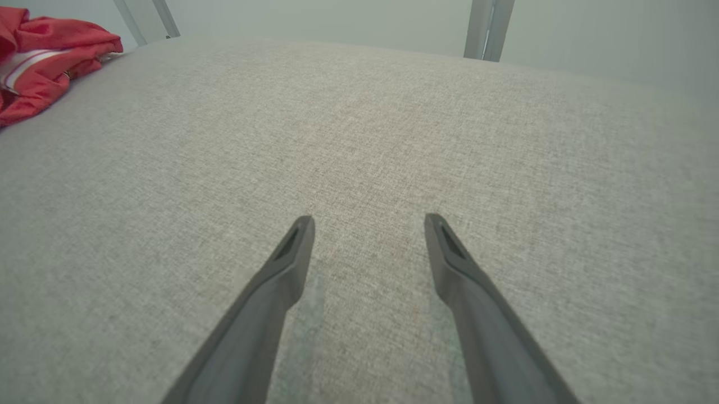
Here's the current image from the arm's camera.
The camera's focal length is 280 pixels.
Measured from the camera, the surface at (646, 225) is 120 mm away.
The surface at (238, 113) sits 217 mm from the camera.
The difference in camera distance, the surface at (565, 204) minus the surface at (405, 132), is -49 mm.
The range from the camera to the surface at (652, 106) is 190 mm.
